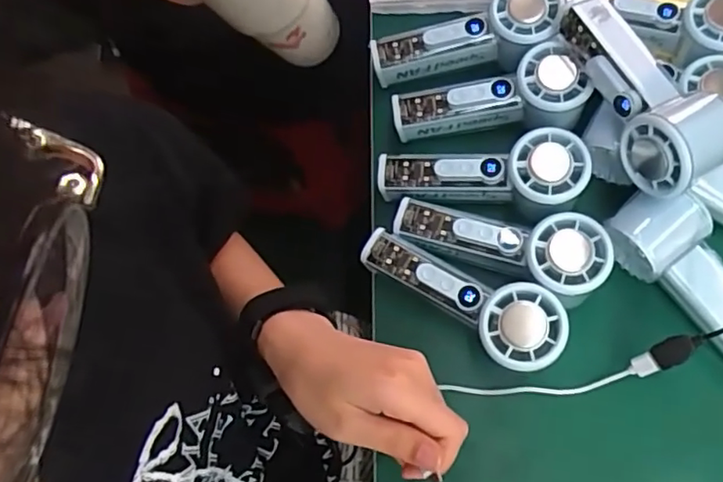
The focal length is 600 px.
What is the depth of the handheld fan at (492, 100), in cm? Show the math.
Edges: (391, 99), (590, 82)
Physical size ≈ 15.3 cm
Apparent size = √((590 - 391)² + (99 - 82)²) = 200 px
Distance = focal length × physical size / apparent size = 600 × 15.3 / 200 = 45.9 cm
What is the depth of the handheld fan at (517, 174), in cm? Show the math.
Edges: (381, 196), (592, 161)
Physical size ≈ 15.7 cm
Apparent size = √((592 - 381)² + (196 - 161)²) = 214 px
Distance = focal length × physical size / apparent size = 600 × 15.7 / 214 = 44.0 cm
